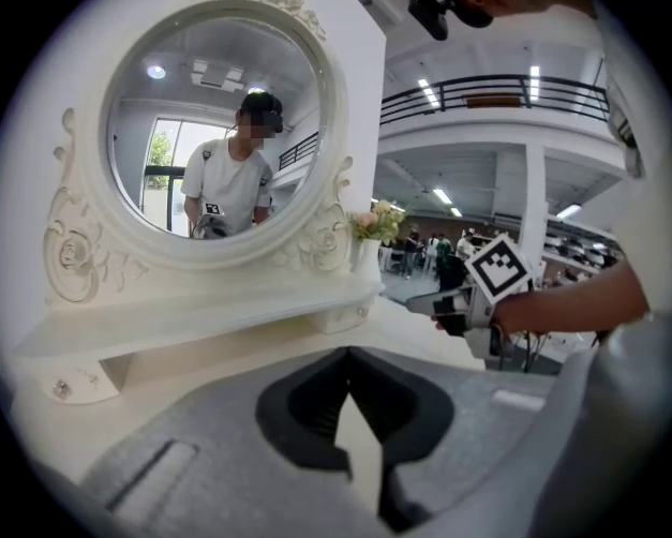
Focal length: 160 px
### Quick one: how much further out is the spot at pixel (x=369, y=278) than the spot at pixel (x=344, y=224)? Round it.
7 cm, approximately.

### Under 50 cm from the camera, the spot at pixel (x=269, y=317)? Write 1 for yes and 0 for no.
1

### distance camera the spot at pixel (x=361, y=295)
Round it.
About 35 cm from the camera.

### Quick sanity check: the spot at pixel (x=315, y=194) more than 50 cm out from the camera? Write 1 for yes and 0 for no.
0

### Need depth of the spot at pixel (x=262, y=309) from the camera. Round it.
About 25 cm.

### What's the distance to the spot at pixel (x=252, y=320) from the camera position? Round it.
Roughly 22 cm from the viewpoint.

